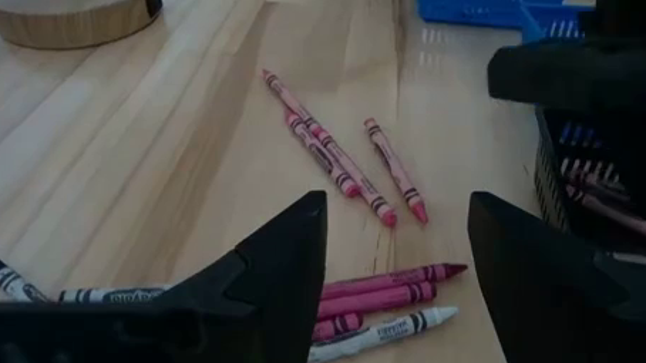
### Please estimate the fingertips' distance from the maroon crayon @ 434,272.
13.7 cm

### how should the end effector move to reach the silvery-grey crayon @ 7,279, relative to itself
left: 17.8 cm, down: 8.3 cm, forward: 8.3 cm

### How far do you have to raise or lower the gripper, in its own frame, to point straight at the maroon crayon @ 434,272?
down: 9.0 cm

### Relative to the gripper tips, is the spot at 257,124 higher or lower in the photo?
higher

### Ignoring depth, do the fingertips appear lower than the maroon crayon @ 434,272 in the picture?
no

